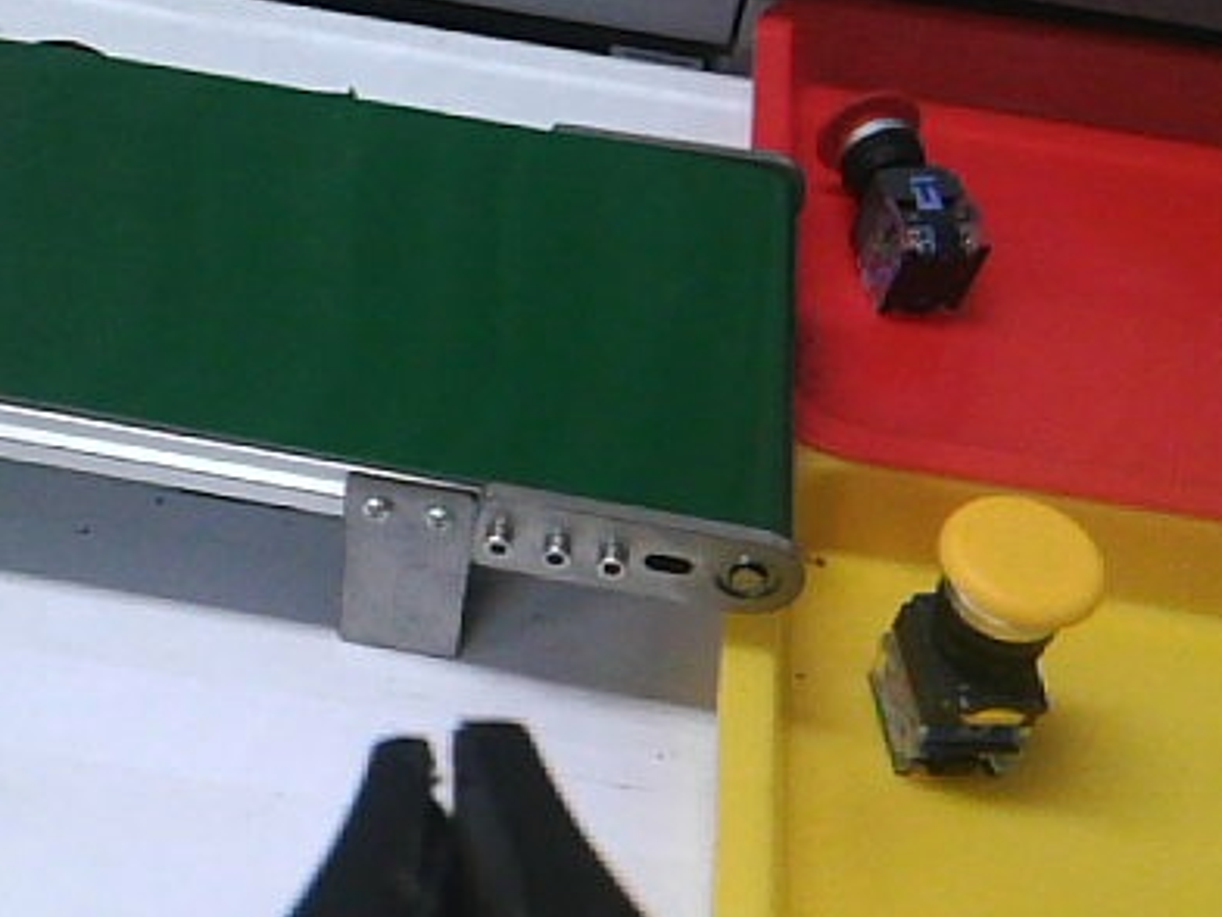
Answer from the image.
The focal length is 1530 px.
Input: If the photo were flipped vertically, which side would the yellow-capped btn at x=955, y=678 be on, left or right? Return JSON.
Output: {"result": "right"}
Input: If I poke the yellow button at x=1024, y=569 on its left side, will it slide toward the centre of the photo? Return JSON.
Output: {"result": "no"}
